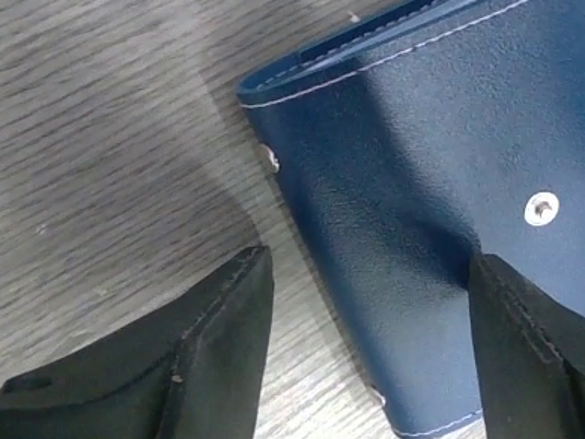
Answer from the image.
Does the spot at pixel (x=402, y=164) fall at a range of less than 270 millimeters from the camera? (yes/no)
Yes
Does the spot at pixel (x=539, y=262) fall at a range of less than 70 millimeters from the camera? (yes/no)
No
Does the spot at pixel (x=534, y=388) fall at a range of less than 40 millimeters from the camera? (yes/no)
No
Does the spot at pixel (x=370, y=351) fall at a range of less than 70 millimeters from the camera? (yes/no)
No
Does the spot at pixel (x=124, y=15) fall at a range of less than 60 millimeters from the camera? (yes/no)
No
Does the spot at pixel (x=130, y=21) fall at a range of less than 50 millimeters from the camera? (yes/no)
No
